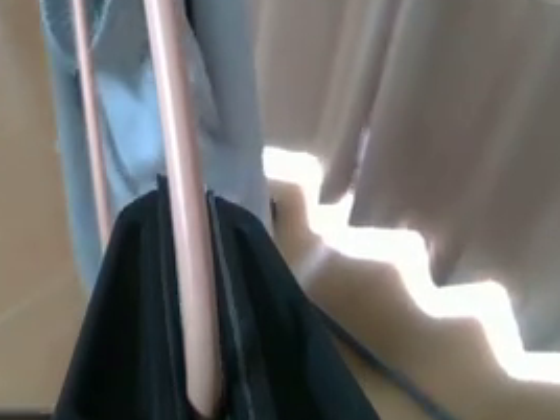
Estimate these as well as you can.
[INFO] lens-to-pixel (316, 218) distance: 1.30 metres
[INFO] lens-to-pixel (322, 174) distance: 1.30 metres
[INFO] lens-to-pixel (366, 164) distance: 1.19 metres
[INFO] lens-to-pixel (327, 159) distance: 1.28 metres
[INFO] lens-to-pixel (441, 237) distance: 1.22 metres
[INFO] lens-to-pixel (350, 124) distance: 1.18 metres
